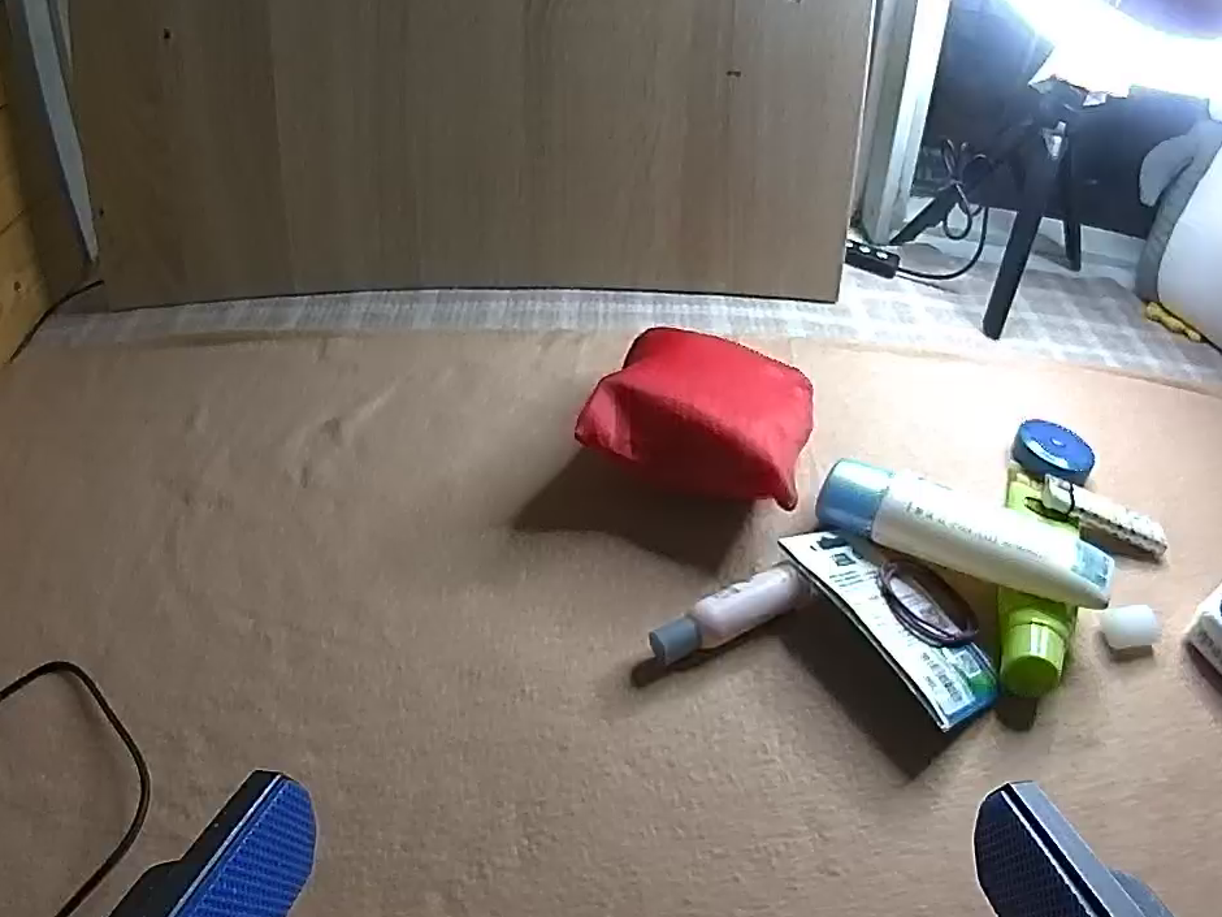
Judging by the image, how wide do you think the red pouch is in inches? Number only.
4.1
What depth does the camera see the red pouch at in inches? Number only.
14.1
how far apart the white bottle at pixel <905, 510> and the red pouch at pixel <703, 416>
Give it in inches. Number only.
4.0
